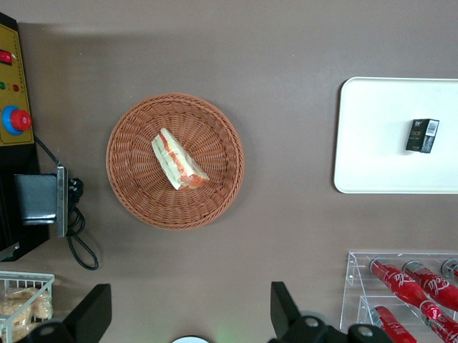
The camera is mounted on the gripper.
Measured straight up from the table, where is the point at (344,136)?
0mm
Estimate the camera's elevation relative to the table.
643mm
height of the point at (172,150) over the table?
79mm
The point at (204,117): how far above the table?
31mm
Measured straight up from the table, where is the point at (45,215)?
86mm
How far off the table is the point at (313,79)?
0mm
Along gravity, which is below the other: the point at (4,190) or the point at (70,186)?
the point at (70,186)
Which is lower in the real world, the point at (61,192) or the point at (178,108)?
the point at (178,108)
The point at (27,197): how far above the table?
88mm
